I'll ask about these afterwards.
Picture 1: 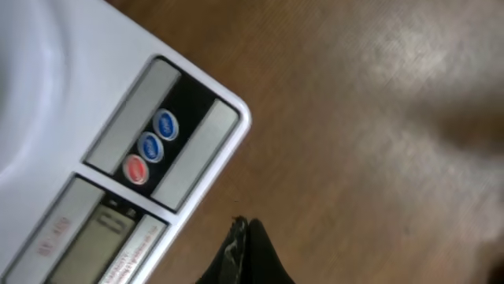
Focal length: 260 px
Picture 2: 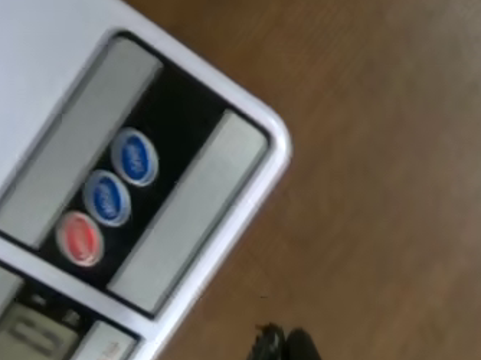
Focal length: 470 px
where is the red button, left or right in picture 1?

left

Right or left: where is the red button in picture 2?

left

